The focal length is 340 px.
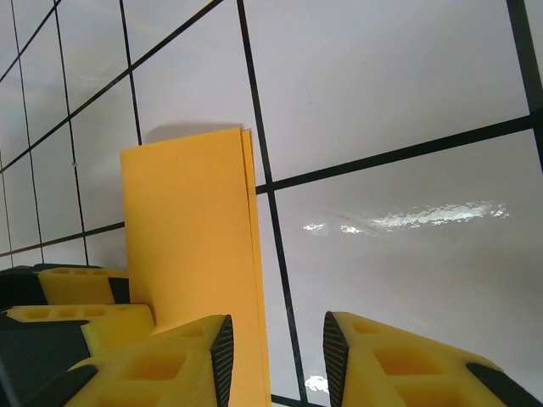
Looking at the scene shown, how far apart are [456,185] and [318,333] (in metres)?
0.081

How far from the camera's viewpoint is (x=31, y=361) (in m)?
0.139

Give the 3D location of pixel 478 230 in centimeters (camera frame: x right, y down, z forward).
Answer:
(6.6, 0.7, 10.6)

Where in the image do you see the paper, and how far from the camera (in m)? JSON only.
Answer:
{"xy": [191, 229], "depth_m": 0.179}

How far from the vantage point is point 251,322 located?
0.165 metres

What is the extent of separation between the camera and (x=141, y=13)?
21.1cm

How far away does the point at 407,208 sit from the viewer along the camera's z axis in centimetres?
11.9

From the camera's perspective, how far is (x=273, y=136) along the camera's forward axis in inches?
6.02

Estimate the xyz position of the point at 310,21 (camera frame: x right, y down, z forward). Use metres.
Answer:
(0.017, -0.077, 0.138)

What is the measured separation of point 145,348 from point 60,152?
288 millimetres

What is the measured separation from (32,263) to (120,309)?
255 mm

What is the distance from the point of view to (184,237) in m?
0.181

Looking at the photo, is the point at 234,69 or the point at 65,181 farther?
the point at 65,181

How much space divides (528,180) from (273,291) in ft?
0.350

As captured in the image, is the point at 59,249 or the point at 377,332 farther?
the point at 59,249

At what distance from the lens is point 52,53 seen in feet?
0.977

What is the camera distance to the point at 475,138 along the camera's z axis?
105 millimetres
